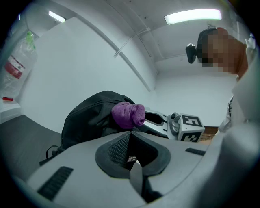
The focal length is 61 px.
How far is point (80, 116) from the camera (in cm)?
13.8
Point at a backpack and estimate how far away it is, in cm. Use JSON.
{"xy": [89, 117], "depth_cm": 14.2}
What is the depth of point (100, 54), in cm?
66.1
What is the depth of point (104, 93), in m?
0.202
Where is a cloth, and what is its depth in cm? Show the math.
Position in the image: (127, 114)
Endpoints: (112, 115), (145, 115)
Span in pixels = 145 − 112 = 33 px
Actual span ≈ 8.1 cm
Distance from the camera = focal length × actual span / span in pixels = 61 × 8.1 / 33 = 15.0 cm
